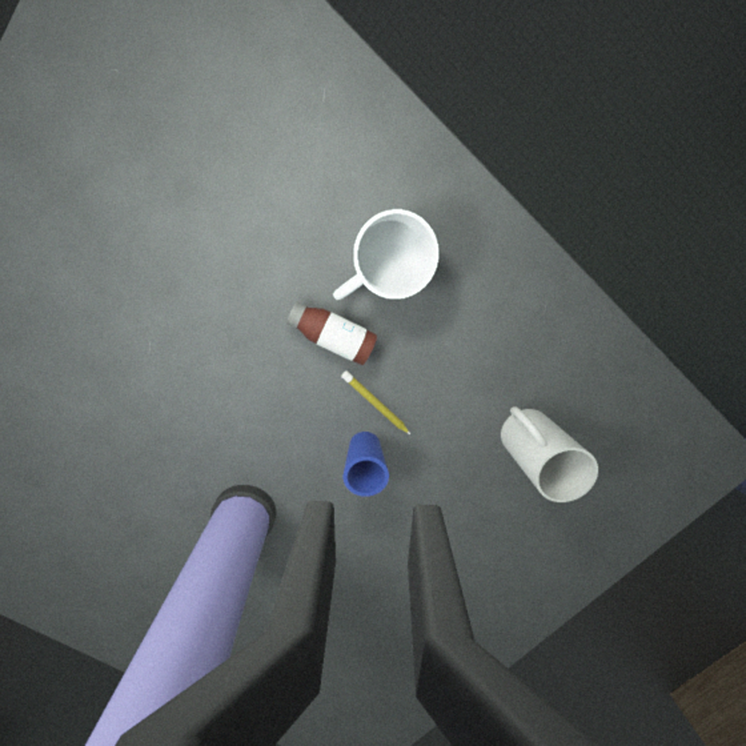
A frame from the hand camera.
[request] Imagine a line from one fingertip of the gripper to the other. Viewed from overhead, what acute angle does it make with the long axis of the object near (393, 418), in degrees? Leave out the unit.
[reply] 43
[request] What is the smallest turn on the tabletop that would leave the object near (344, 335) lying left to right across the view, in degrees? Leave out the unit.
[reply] 27
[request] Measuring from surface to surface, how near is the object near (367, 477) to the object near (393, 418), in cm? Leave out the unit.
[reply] 3.0
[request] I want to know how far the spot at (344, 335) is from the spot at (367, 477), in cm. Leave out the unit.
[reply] 19.0
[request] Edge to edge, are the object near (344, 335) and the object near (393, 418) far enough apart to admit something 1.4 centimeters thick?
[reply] Yes.
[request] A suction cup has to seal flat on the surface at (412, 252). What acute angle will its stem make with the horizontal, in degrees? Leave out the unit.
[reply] 90
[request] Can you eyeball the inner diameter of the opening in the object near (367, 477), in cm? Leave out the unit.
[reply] 4.6
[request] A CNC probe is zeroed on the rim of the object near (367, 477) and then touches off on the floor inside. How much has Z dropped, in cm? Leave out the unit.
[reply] 7.5
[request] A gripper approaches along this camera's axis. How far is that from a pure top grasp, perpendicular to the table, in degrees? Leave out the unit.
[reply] 18
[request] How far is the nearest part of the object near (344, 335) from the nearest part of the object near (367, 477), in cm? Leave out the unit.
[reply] 10.1
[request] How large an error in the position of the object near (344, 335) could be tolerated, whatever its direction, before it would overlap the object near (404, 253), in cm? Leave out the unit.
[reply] 2.4
